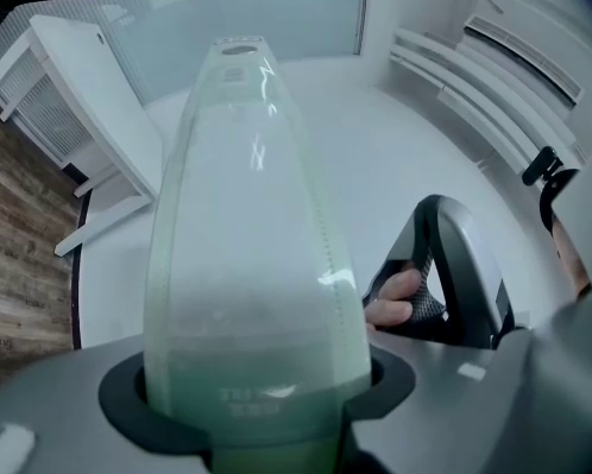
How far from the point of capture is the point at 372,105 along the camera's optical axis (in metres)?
1.13

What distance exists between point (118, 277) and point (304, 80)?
1570mm

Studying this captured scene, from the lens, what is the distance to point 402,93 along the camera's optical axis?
1312 millimetres

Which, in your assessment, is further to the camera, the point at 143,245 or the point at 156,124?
the point at 156,124

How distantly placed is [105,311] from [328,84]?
187.9cm

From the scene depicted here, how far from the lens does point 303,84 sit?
42.49 inches

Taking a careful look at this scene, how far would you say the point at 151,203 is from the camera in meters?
0.55

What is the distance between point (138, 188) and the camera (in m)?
0.49

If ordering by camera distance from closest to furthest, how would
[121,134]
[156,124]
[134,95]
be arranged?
[121,134] < [134,95] < [156,124]

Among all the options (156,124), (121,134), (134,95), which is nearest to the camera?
(121,134)

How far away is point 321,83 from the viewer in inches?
44.48

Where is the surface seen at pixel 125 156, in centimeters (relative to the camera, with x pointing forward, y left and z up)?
(39.5, 54.3, 27.3)

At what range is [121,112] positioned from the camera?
1.358 feet

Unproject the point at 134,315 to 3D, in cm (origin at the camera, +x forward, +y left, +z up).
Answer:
(38.7, 48.2, -24.6)

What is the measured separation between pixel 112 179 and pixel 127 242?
32.6 cm

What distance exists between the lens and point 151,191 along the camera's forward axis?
20.54 inches

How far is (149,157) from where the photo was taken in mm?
584

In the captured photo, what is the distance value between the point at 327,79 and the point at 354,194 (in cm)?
109.1

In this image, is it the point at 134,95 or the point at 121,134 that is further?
the point at 134,95

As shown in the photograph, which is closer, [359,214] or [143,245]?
[143,245]

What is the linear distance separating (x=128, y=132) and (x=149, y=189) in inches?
10.29

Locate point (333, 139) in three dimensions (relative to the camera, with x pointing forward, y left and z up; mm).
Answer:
(900, -212, 518)

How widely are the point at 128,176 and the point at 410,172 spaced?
46.64 inches
